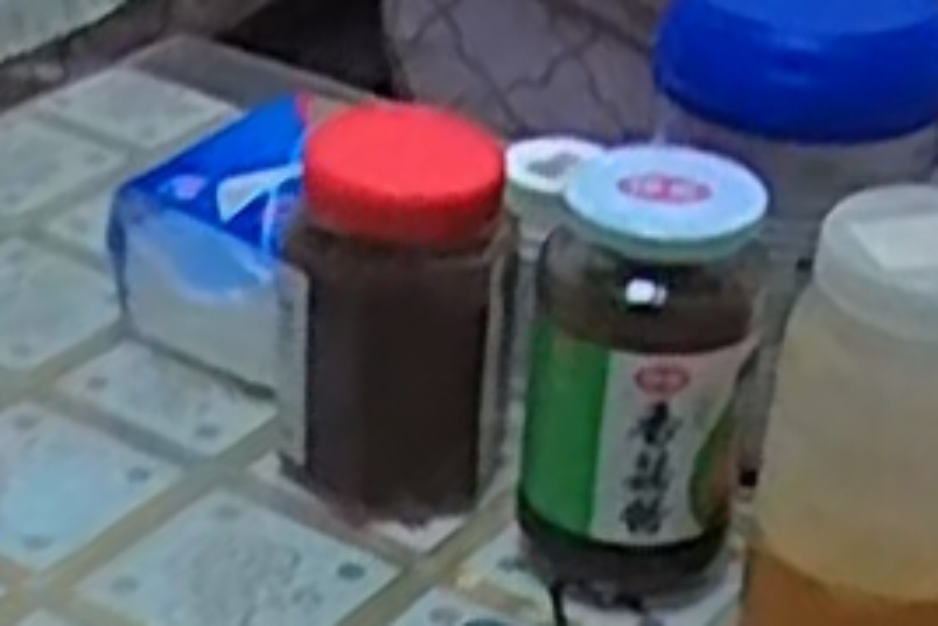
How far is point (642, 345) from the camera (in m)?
0.709
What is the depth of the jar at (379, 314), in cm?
79.5
